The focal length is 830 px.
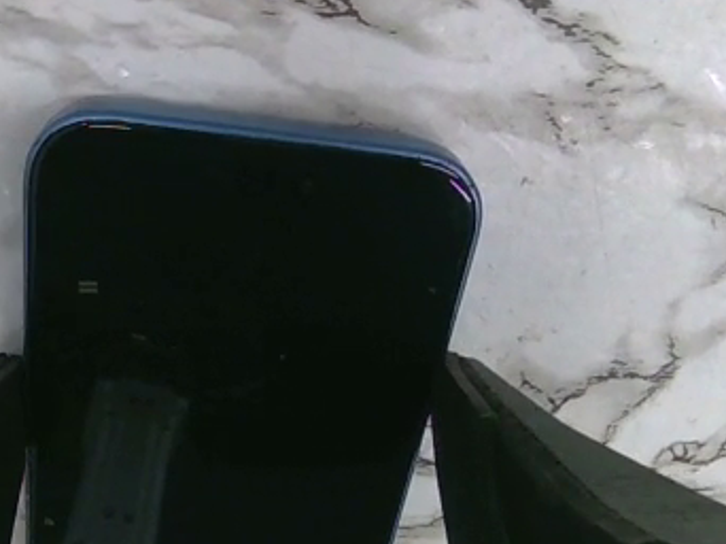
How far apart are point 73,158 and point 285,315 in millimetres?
42

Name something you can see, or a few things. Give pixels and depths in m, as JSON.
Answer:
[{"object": "blue-edged phone", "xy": [243, 432], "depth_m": 0.146}]

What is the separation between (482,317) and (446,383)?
22 millimetres

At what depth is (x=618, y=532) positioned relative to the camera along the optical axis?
76 millimetres

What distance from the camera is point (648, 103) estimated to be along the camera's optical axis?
0.141 meters

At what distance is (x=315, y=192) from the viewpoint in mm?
127

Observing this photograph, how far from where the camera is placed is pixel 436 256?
135mm

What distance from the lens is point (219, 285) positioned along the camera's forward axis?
13.2 cm

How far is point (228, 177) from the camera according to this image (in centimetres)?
12.4

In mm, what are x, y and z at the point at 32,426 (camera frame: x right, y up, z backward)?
(-58, -27, -140)

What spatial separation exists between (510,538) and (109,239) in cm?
7.2

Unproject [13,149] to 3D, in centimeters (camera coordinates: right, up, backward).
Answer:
(-5.6, 2.0, -12.8)

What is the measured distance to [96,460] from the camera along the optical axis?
145 mm

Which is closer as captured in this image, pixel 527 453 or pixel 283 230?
pixel 527 453

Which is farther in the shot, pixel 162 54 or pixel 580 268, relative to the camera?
pixel 580 268

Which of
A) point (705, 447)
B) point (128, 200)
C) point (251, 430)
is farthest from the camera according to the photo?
point (705, 447)

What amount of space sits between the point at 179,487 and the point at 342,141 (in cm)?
7.1

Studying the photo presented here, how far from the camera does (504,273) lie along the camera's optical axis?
0.498 feet
